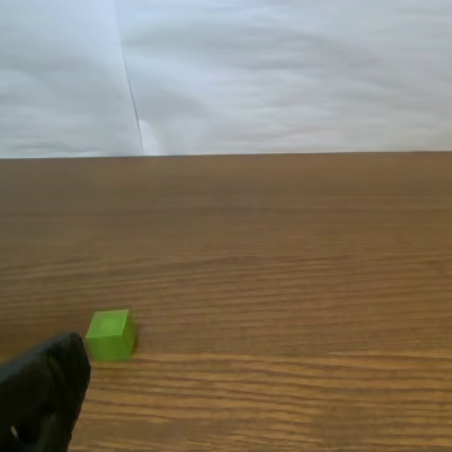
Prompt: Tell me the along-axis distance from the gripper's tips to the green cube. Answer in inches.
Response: 5.8 inches

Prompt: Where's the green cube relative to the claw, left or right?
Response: left

